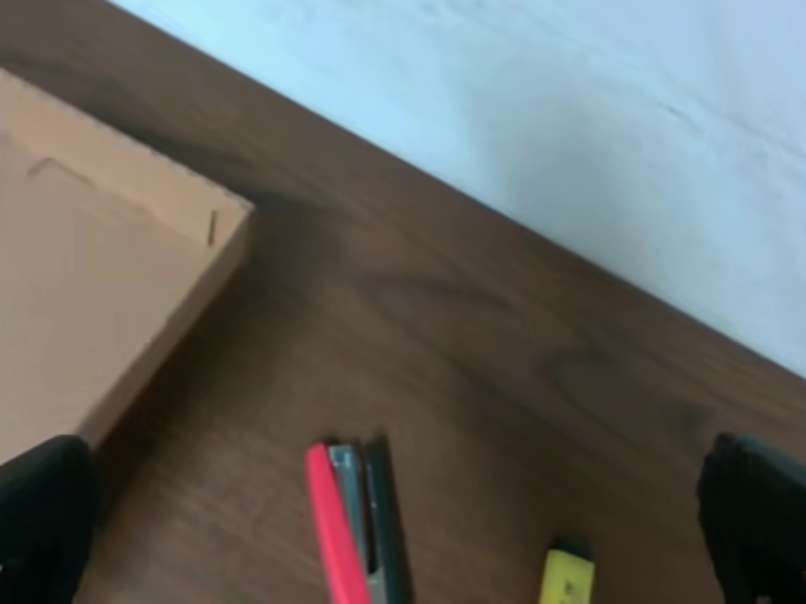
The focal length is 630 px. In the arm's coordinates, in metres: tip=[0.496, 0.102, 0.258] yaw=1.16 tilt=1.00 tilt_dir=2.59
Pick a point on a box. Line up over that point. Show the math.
Box: pixel (14, 251)
Going straight down, the gripper lands at: (283, 590)
Error right in the picture ≈ -0.137 m
Error up in the picture ≈ 0.127 m
Picture right, in the arm's axes = (cos(yaw), sin(yaw)) = (cos(1.16), sin(1.16)) = (0.399, 0.917)
Picture up, in the arm's axes = (-sin(yaw), cos(yaw)) = (-0.917, 0.399)
Move = error right × picture right + error up × picture up = -0.137 × (0.399, 0.917) + 0.127 × (-0.917, 0.399) = (-0.171, -0.075) m
New position = tip + move = (0.496, 0.102) + (-0.171, -0.075) = (0.325, 0.027) m
Distance to move = √((-0.171)² + (-0.075)²) = 0.187 m
Already lined up (within 0.02 m)? 0.187 ≥ 0.02, so no
